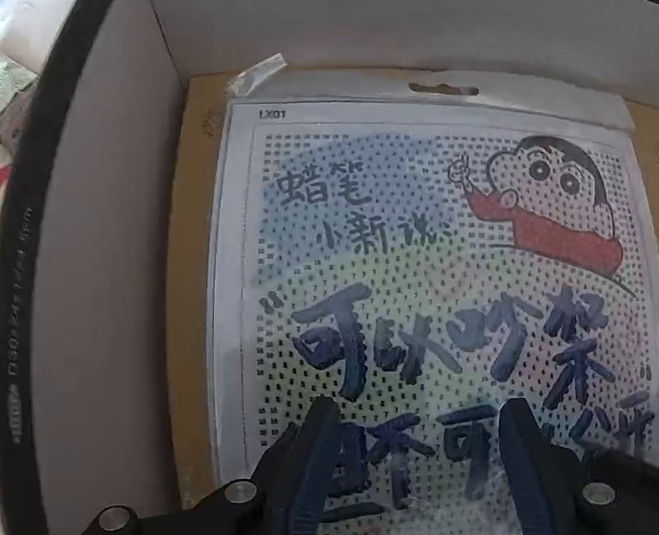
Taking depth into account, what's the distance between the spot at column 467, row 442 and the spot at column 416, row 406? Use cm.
2.2 cm
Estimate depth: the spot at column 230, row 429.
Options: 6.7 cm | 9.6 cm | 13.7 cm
13.7 cm
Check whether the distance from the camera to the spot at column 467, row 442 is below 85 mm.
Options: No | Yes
No
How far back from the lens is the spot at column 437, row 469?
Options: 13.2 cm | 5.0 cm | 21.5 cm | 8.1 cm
13.2 cm
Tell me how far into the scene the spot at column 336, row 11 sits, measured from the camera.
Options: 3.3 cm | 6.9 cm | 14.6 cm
14.6 cm
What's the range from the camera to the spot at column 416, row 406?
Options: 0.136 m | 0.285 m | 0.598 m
0.136 m
